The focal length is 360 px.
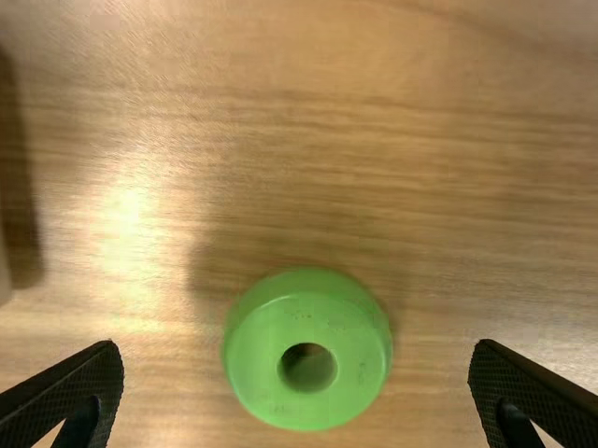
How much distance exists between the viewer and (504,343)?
0.127m

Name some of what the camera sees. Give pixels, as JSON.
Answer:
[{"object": "light green ring", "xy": [258, 366]}]

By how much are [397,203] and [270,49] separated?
60 mm

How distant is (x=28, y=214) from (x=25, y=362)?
5.7 centimetres

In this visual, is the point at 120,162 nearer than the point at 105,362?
No

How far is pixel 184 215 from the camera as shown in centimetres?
11.6

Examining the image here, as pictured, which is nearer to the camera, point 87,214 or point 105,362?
point 105,362

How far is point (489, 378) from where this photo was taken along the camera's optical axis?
8.4 cm

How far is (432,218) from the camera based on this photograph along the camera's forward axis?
0.379 ft

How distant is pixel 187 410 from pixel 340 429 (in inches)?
2.31

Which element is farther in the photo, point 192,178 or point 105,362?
point 192,178

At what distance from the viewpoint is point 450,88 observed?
0.346 feet

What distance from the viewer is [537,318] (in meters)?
0.125

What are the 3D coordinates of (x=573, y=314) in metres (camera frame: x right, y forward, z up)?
(0.097, 0.124, -0.031)

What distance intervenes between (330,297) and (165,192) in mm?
60

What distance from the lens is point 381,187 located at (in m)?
0.113

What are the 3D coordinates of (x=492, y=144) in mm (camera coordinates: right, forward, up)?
(61, 110, 25)

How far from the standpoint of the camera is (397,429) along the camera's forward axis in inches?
5.40
